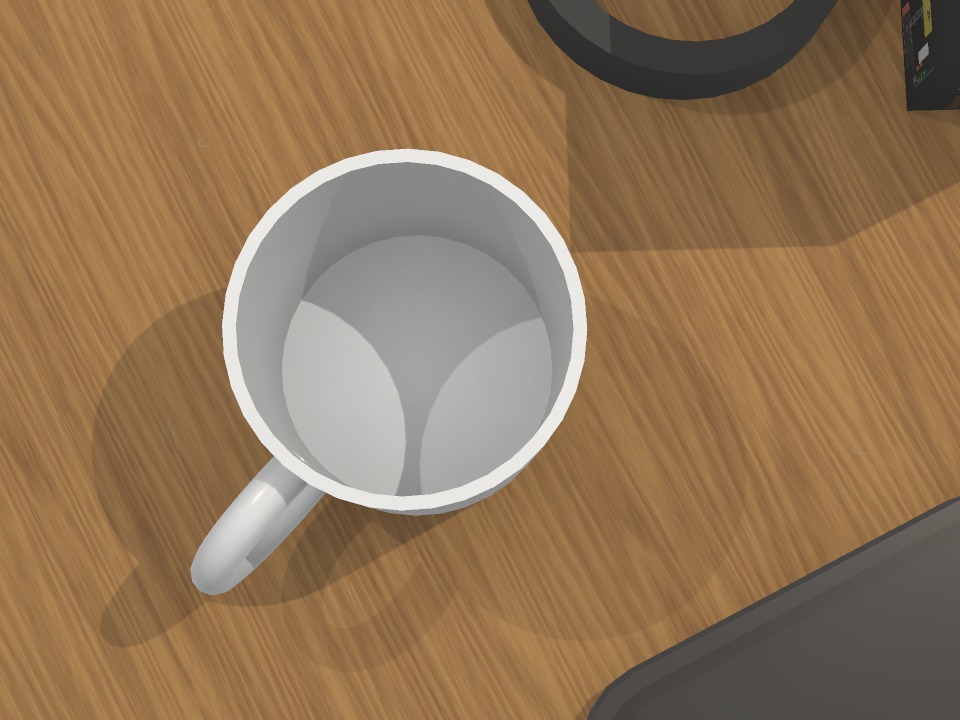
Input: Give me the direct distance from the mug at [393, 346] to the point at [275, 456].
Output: ~9.1 cm
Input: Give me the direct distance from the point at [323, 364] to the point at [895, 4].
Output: ~19.0 cm
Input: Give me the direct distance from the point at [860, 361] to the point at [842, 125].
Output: ~6.7 cm
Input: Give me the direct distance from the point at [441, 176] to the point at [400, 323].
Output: ~7.7 cm
